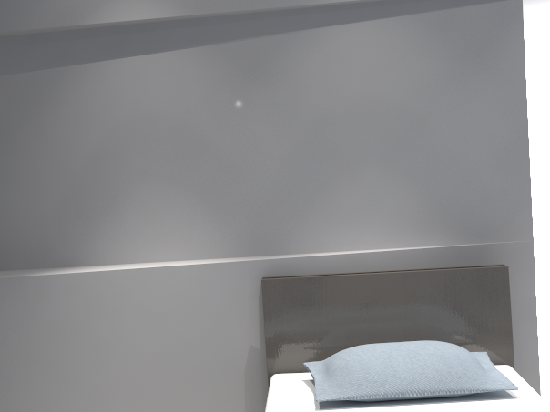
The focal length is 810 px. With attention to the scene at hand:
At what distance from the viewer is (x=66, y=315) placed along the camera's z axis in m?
3.51

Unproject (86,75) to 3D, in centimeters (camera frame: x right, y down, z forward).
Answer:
(-87, -61, 369)

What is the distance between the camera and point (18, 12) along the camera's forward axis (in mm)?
3581

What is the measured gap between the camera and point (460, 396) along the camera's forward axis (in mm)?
2979

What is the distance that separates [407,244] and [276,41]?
1.08 m

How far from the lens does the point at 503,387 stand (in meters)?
2.93

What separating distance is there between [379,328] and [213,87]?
1297mm

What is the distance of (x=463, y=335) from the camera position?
3448 millimetres

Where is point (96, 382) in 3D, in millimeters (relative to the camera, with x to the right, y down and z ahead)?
(-791, 786, 3531)

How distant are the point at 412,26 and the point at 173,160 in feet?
3.99

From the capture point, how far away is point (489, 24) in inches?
142

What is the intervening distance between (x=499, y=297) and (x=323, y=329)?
29.1 inches

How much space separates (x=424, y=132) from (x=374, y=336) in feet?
3.06

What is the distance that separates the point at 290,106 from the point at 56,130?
1091 millimetres

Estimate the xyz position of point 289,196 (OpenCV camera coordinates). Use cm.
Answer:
(6, -4, 368)

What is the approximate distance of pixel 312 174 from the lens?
3669 mm

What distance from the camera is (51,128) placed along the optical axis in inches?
146

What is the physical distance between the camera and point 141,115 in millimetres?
3686
